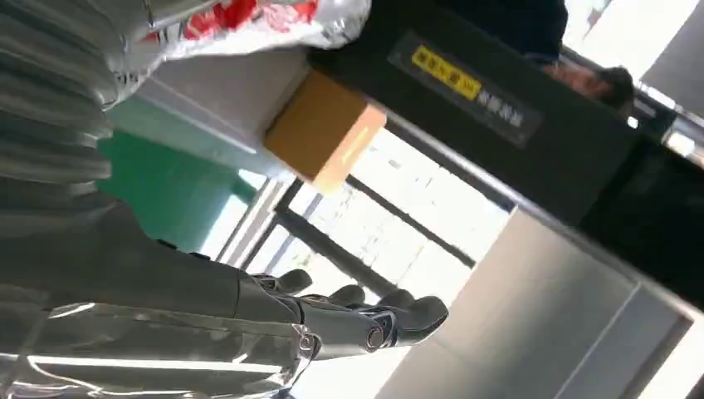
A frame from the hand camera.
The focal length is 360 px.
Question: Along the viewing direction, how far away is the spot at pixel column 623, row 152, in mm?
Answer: 396

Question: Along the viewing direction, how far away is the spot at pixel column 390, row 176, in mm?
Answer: 2306

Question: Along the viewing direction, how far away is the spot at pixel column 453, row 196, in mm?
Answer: 2261

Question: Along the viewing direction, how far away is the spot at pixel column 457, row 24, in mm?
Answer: 432

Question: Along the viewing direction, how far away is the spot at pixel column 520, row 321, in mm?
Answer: 1935

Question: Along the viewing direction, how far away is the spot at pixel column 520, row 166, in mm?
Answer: 414

